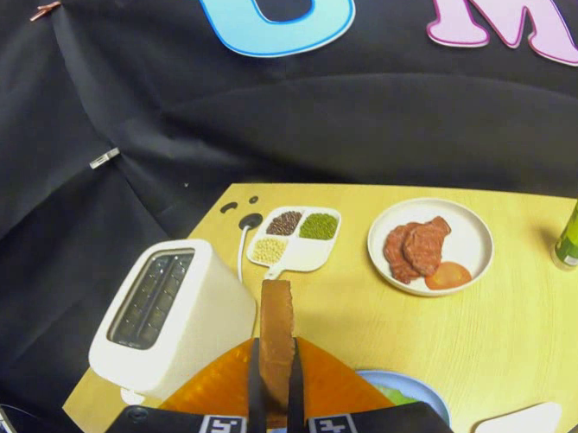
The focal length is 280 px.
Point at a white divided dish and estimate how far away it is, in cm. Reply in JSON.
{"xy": [304, 257], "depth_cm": 46.7}
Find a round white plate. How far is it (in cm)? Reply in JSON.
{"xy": [469, 245], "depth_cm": 38.8}
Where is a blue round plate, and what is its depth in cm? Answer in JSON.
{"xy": [381, 378], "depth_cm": 26.8}
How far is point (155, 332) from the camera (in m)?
0.241
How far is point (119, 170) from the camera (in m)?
0.815
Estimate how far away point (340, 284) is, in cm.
42.1
